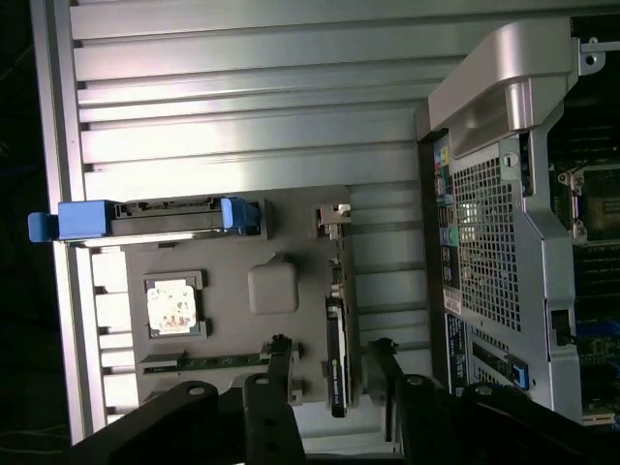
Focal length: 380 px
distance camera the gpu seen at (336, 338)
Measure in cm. 29.5cm.
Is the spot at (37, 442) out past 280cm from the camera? No.
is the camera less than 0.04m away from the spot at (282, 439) No.
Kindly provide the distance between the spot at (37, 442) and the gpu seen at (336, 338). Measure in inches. 57.5in.
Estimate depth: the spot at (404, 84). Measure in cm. 37.0cm.
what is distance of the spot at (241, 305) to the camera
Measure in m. 0.369m.
